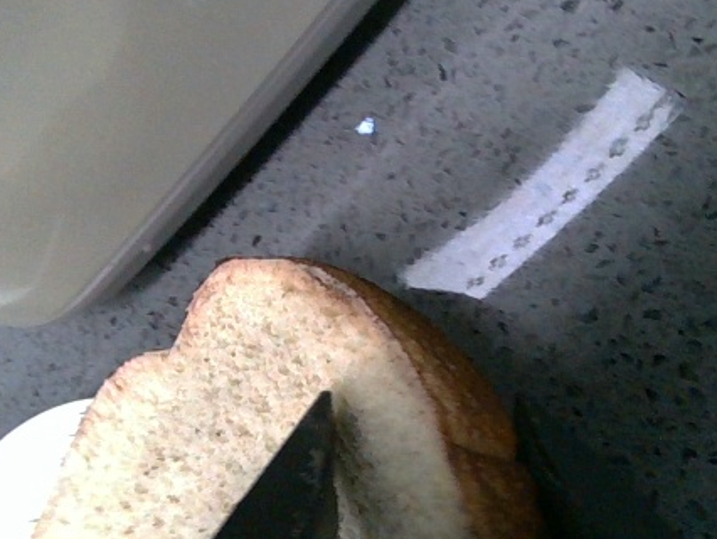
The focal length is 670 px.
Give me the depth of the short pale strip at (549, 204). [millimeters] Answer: 124 mm
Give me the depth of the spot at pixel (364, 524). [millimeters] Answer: 90 mm
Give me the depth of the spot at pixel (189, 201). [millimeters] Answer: 151 mm
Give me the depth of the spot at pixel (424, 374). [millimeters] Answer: 90 mm
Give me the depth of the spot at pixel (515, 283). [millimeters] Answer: 126 mm
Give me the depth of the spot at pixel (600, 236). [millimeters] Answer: 119 mm
